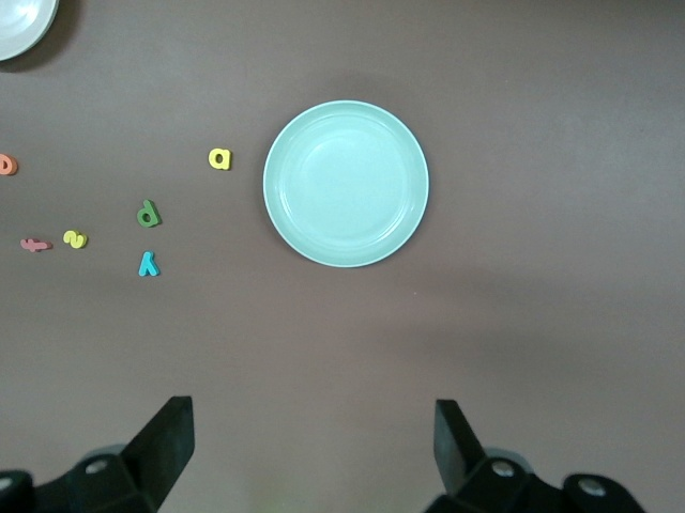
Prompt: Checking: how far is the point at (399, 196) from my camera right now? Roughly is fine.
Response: 51 centimetres

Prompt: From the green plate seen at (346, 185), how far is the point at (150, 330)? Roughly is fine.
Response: 34 centimetres

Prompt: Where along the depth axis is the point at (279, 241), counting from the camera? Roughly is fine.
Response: 54 centimetres

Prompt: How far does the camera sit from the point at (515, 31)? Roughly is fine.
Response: 48 centimetres

